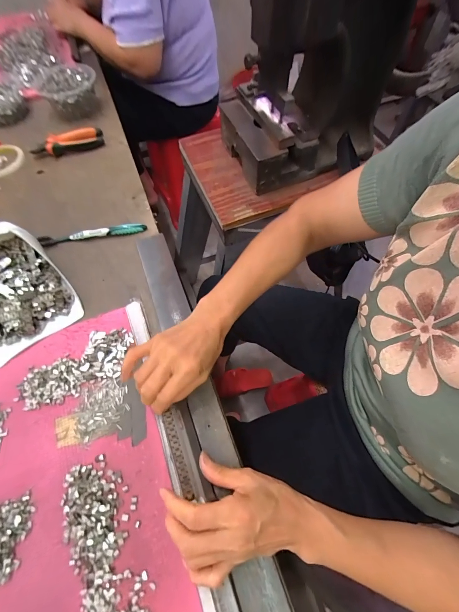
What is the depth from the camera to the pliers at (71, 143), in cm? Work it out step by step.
Edge pixels: (29, 151), (103, 136)
Physical size parallel to the image plane ≈ 16.4 cm
Apparent size = sqrt((103 - 29)^2 + (151 - 136)^2) = 76 px
Focal length ≈ 280 px
Distance from the camera = focal length * physical size / apparent size = 280 * 16.4 / 76 = 60.4 cm
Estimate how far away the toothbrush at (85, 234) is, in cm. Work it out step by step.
Edge pixels: (39, 242), (147, 226)
Physical size parallel to the image plane ≈ 19.1 cm
Apparent size = sqrt((147 - 39)^2 + (242 - 226)^2) = 109 px
Distance from the camera = focal length * physical size / apparent size = 280 * 19.1 / 109 = 49.1 cm
